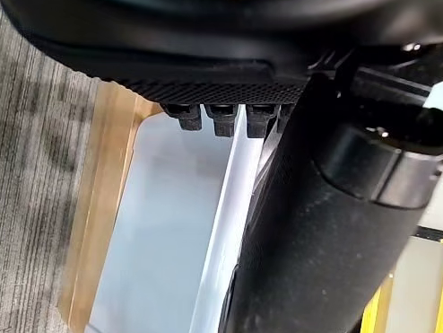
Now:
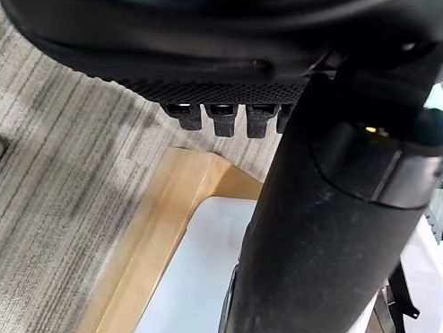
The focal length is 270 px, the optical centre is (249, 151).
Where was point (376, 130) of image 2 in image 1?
on the gripper
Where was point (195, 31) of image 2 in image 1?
on the gripper
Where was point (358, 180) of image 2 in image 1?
on the gripper
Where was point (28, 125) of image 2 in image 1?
out of view
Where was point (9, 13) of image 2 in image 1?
on the gripper
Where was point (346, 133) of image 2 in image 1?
on the gripper
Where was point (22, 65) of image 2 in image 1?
out of view
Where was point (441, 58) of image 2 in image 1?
on the gripper
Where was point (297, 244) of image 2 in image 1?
on the gripper
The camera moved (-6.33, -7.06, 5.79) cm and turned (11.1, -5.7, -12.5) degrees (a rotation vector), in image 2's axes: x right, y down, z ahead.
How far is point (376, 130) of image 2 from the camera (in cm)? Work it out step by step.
Match in image 1: it moves with the camera, so can't triangulate
Estimated depth ≈ 5.7 cm
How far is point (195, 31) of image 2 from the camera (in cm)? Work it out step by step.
Match in image 1: it moves with the camera, so can't triangulate
Estimated depth ≈ 5.0 cm
